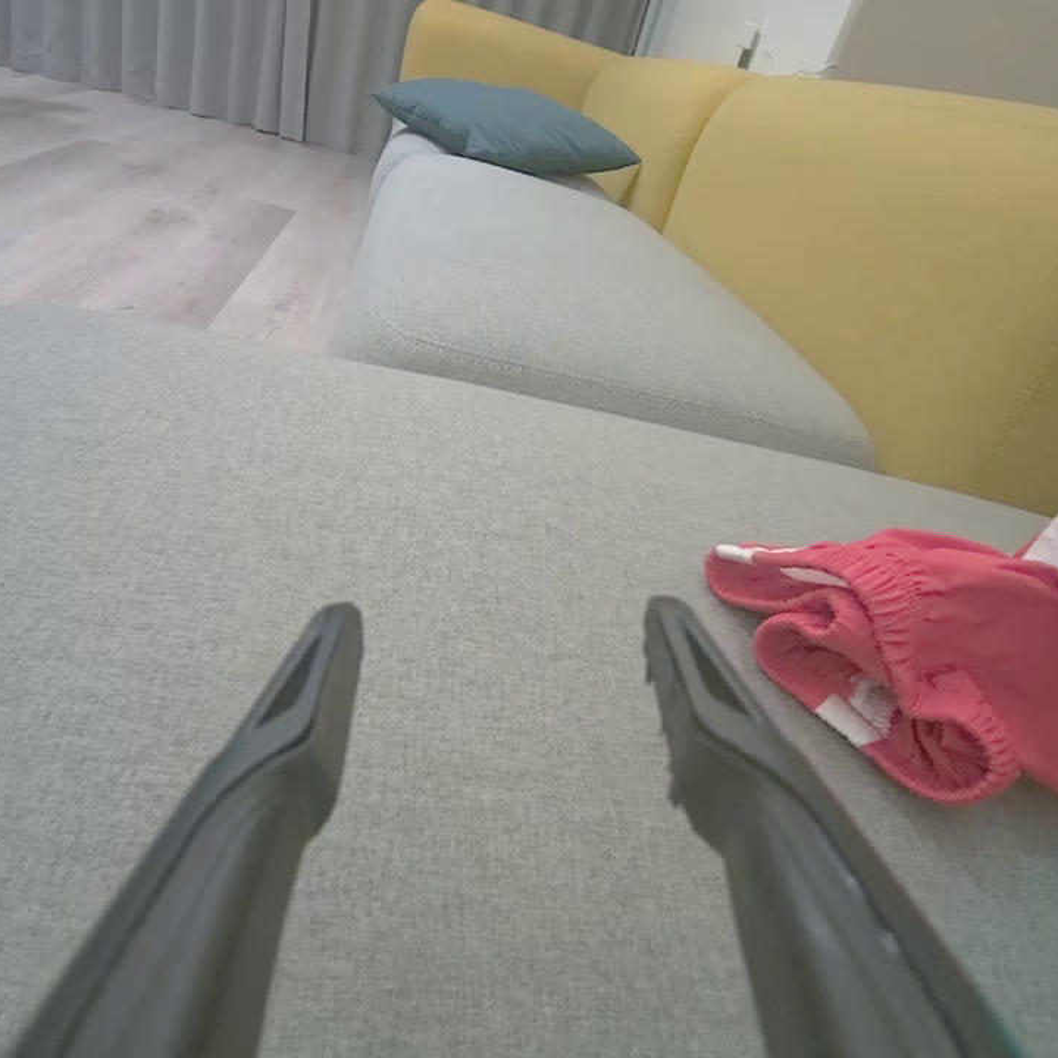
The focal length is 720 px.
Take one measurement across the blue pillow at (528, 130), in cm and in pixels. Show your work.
Actual size ≈ 65.1 cm
Edge pixels: (375, 93), (638, 158)
Size in the image = sqrt((638 - 375)^2 + (158 - 93)^2) = 271 px
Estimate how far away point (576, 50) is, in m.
2.50
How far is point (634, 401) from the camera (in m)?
0.67
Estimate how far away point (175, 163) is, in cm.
234.2
